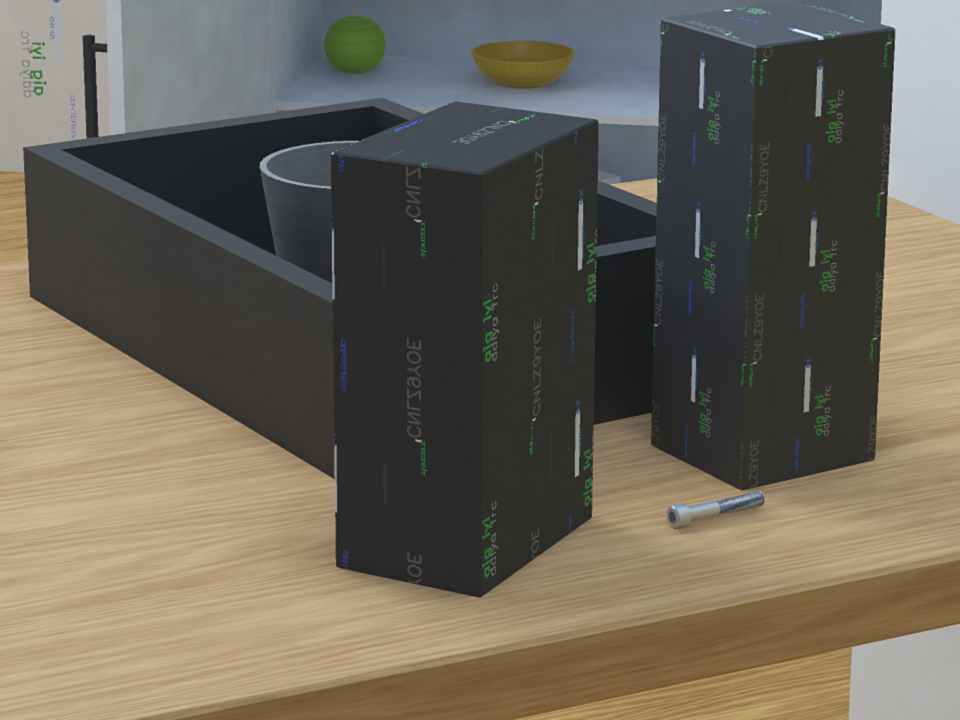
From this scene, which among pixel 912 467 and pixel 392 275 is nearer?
pixel 392 275

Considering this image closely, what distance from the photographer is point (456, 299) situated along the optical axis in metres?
1.061

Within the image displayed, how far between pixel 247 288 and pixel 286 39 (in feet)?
5.900

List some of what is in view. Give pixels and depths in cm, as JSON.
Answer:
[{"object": "bolt", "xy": [712, 508], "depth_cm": 116.4}]

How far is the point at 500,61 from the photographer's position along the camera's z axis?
3011 millimetres

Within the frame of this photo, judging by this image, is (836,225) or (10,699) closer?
(10,699)

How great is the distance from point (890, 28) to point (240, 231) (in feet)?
1.400

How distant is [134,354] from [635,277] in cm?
24.4

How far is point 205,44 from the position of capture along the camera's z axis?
2.796 m

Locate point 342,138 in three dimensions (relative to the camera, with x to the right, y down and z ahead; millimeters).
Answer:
(-70, -112, 1507)

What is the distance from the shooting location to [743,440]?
119.2 cm

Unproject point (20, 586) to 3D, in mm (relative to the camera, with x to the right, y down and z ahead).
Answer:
(-170, 84, 1102)

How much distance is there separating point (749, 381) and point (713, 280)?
0.043m

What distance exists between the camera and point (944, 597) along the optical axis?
3.733 feet

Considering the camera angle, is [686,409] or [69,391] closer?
[686,409]

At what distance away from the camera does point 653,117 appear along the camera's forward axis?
2930mm

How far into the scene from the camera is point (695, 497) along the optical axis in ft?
3.913

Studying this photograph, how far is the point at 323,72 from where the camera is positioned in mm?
3113
